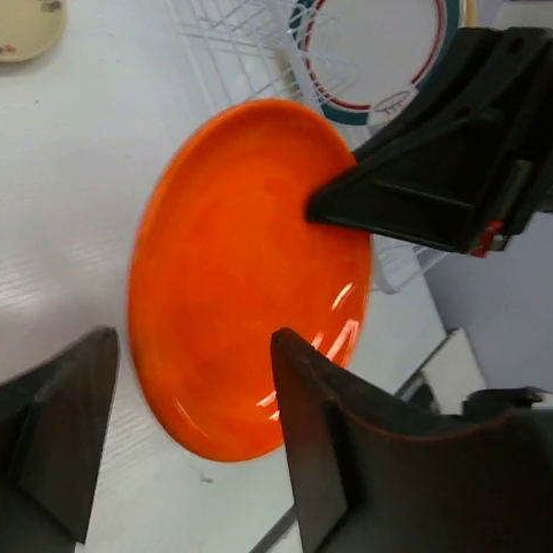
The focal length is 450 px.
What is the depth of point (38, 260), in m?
0.300
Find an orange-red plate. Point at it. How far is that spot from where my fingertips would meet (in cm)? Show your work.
Where the fingertips would meet: pixel (194, 332), depth ≈ 14.9 cm
Orange-red plate: pixel (229, 265), depth ≈ 19.5 cm
Forward = object depth - fingertip depth = 19.5 - 14.9 = 4.6 cm
Right of the fingertips ≈ 1.4 cm
Down from the fingertips ≈ -2.4 cm
Total distance = sqrt(forward^2 + right^2 + down^2) = sqrt(4.6^2 + 1.4^2 + (-2.4)^2) = 5.4 cm
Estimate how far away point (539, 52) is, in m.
0.186
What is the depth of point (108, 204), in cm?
35.0
